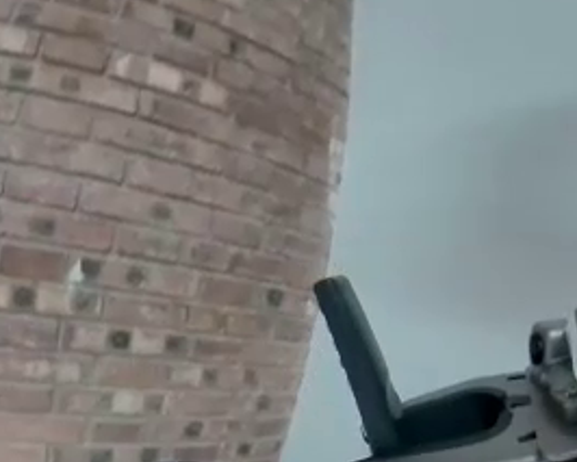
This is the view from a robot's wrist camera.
Find out if the point at (x=146, y=207) is farther than 0.7 m from the camera no
Check which of the point at (x=215, y=426) and the point at (x=313, y=174) is farther from the camera. the point at (x=313, y=174)
Tell me: the point at (x=361, y=363) or the point at (x=135, y=81), which is nearer the camera? the point at (x=361, y=363)
Please verify whether the lens is less than 0.23 m from the point at (x=155, y=280). no
Give me the depth of the point at (x=460, y=198). Answer in m. 0.590 m
What's the straight distance from the point at (x=215, y=426) over to the point at (x=313, y=174) (m)? 0.583 m
If you stretched a string from the point at (x=146, y=207) straight to the point at (x=135, y=81), how long would it be (m)? 0.222 m
